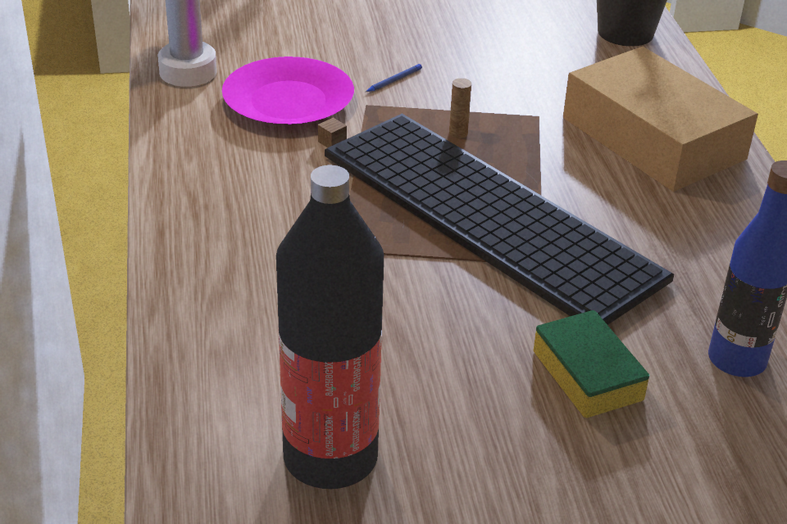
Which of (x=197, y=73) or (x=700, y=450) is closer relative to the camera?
(x=700, y=450)

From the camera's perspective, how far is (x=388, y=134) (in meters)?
1.57

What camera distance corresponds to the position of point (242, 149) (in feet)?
5.14

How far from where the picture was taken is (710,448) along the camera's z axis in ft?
3.90

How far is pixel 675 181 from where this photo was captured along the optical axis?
151.1 centimetres

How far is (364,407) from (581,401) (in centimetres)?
23.9

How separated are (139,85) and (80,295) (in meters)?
1.18

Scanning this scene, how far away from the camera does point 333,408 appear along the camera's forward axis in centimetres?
107.2

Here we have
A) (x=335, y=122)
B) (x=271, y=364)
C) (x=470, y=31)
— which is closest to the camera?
(x=271, y=364)

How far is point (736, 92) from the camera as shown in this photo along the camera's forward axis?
3.54 meters

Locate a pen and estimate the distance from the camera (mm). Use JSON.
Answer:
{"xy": [394, 78], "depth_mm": 1704}

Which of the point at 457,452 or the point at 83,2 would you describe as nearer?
the point at 457,452

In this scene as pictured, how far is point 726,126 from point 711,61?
226.2 cm

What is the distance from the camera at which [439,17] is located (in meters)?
1.86

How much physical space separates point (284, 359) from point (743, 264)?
0.45 metres

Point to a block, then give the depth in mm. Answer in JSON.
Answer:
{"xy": [331, 133], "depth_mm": 1556}

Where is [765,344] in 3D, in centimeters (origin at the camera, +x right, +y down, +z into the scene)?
(36.7, 8.1, 124.4)

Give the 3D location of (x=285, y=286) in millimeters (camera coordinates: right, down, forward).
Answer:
(-86, 20, 1012)

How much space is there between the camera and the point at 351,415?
3.557 ft
